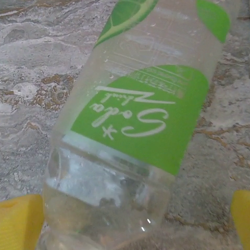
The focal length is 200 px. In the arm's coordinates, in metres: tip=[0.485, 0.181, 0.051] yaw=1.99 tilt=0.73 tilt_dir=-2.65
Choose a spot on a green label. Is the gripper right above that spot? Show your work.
Green label: pixel (139, 114)
Where the gripper would land: (137, 202)
Offset right in the picture: about 0.003 m
Offset up in the picture: about 0.032 m
Picture right, in the arm's axes = (cos(yaw), sin(yaw)) = (cos(1.99), sin(1.99)) = (-0.407, 0.913)
Picture up, in the arm's axes = (-sin(yaw), cos(yaw)) = (-0.913, -0.407)
Move = offset right * picture right + offset up * picture up = 0.003 * (-0.407, 0.913) + 0.032 * (-0.913, -0.407) = (-0.030, -0.010) m
Target = tip + move = (0.485, 0.181) + (-0.030, -0.010) = (0.455, 0.171) m
Distance to move = sqrt((-0.030)^2 + (-0.010)^2) = 0.032 m
Lined up (within 0.02 m)? 0.032 >= 0.02, so no
